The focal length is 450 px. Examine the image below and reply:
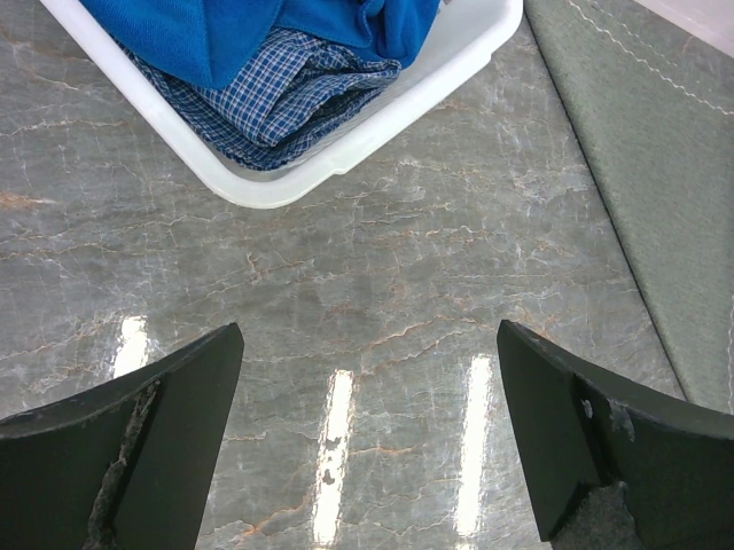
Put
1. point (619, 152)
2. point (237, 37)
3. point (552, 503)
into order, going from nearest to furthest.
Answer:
point (552, 503) → point (237, 37) → point (619, 152)

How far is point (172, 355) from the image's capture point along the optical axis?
11.4cm

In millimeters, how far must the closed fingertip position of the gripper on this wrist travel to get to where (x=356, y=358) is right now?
216

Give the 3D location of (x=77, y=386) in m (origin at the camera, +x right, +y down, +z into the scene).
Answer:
(-0.190, 0.071, 0.286)

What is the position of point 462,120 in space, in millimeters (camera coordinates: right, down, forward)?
(83, -145, 416)

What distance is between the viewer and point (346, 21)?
0.31 meters

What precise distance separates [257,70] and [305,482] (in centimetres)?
28.8

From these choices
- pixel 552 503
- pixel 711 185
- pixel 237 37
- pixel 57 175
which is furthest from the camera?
pixel 711 185

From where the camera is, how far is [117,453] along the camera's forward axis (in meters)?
0.08

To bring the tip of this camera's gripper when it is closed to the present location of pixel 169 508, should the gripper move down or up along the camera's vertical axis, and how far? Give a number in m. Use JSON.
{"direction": "down", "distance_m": 0.032}

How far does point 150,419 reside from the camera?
0.295ft

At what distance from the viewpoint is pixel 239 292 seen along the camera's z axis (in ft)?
1.08

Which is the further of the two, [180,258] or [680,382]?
[680,382]

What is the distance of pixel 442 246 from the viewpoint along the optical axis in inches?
15.65

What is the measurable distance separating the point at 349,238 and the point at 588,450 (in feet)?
0.96

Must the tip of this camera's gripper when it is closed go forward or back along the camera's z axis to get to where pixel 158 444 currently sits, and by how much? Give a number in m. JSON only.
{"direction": "back", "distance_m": 0.056}

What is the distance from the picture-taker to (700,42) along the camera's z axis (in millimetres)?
565

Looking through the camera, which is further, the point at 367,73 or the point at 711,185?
the point at 711,185

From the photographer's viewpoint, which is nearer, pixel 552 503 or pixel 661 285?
pixel 552 503

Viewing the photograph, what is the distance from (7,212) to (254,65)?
0.18m

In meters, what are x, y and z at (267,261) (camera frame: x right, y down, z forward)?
(-0.079, -0.011, 0.339)

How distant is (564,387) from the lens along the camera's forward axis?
0.10 meters

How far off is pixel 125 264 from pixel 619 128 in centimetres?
50.7

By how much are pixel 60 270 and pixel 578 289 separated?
44.4 centimetres

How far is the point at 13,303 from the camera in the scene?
10.90 inches

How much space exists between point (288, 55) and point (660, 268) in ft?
1.50

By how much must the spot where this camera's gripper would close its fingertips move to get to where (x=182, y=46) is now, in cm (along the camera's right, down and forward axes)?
(-10.2, -14.4, 9.4)
